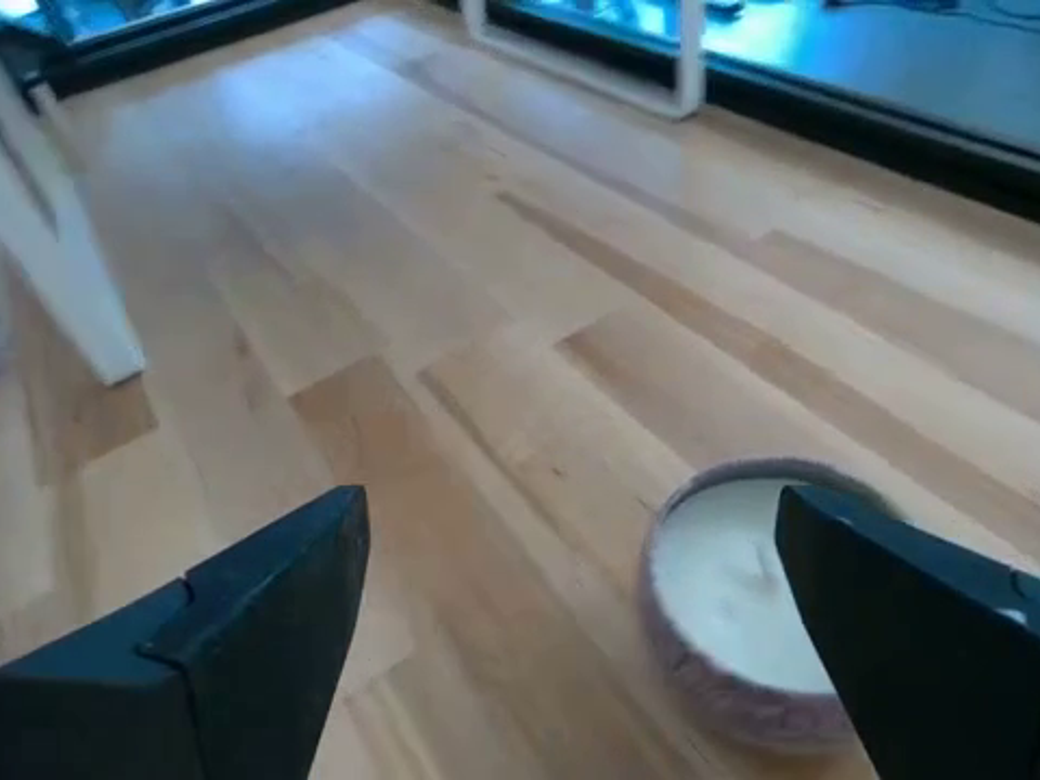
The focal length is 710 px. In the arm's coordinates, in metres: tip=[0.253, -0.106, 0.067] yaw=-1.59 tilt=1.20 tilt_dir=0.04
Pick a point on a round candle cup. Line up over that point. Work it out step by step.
Round candle cup: pixel (720, 618)
Where the gripper would land: (624, 730)
Error right in the image ≈ 0.023 m
Error up in the image ≈ 0.009 m
Image right, in the arm's axes = (cos(yaw), sin(yaw)) = (cos(-1.59), sin(-1.59)) = (-0.019, -1.000)
Image up, in the arm's axes = (-sin(yaw), cos(yaw)) = (1.000, -0.019)
Move = error right × image right + error up × image up = 0.023 × (-0.019, -1.000) + 0.009 × (1.000, -0.019) = (0.009, -0.023) m
Target = tip + move = (0.253, -0.106) + (0.009, -0.023) = (0.262, -0.129) m
Distance to move = √(0.009² + (-0.023)²) = 0.025 m
Lined up already (within 0.02 m)? 0.025 ≥ 0.02, so no
